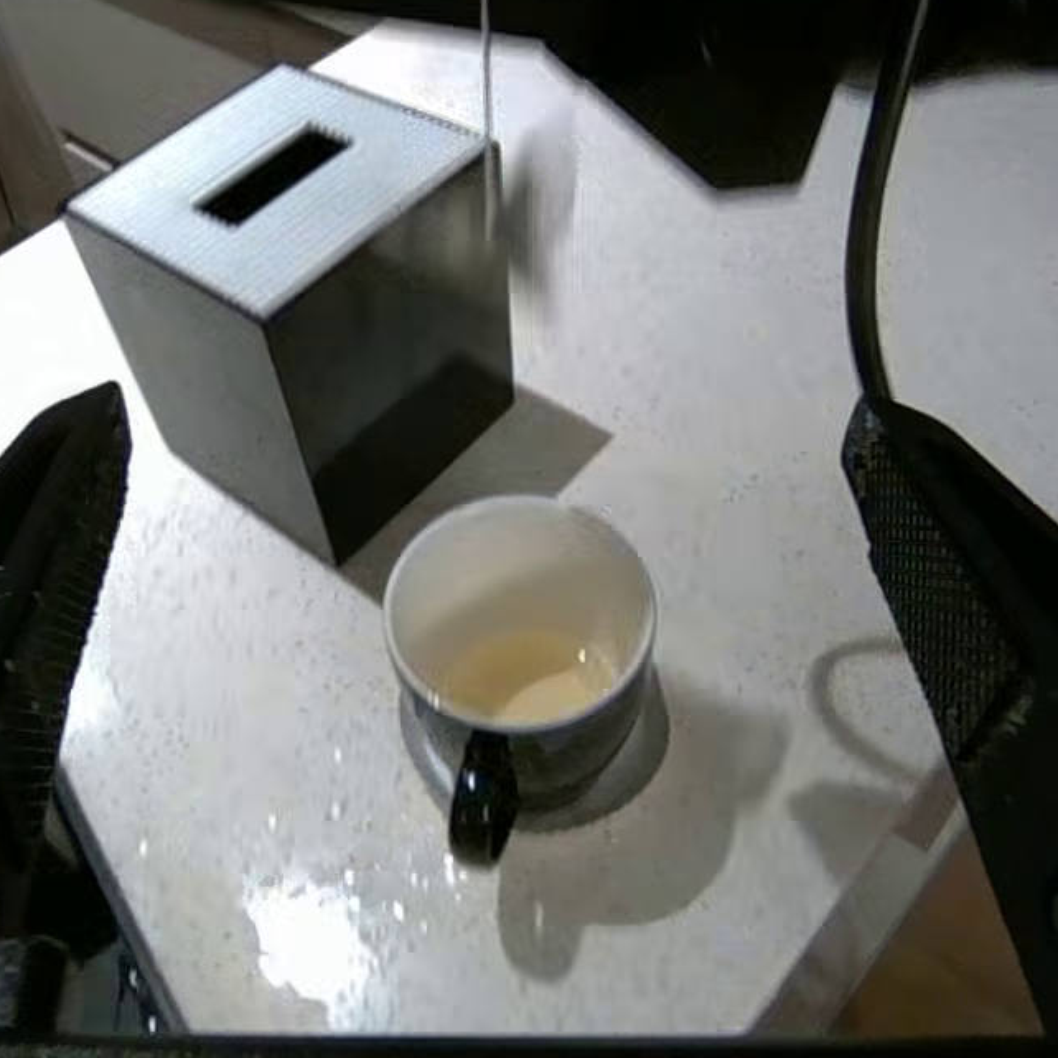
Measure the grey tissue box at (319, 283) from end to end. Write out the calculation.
Actual size ~ 19.0 cm
Opposite edges: (207, 112), (441, 470)
Size in pixels = sqrt((441 - 207)**2 + (470 - 112)**2) = 428 px
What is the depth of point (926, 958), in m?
1.171
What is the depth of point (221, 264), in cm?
40.2
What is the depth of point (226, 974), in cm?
38.7
